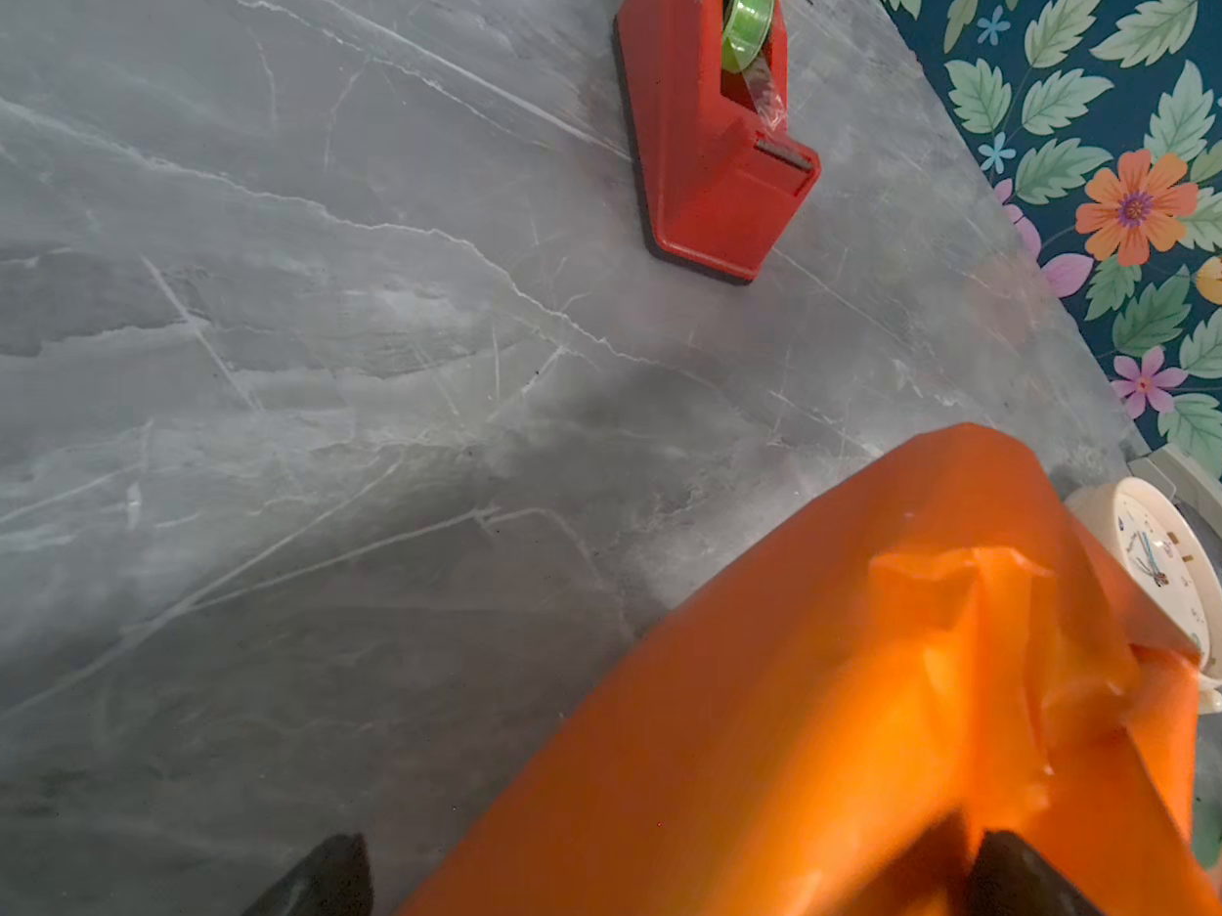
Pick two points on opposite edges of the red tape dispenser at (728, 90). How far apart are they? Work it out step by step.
Physical size ≈ 7.8 cm
Opposite edges: (627, 107), (785, 81)
Apparent size = √((785 − 627)² + (107 − 81)²) = 160 px
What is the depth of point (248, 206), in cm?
21.2
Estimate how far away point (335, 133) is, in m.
0.240
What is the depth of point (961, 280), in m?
0.484
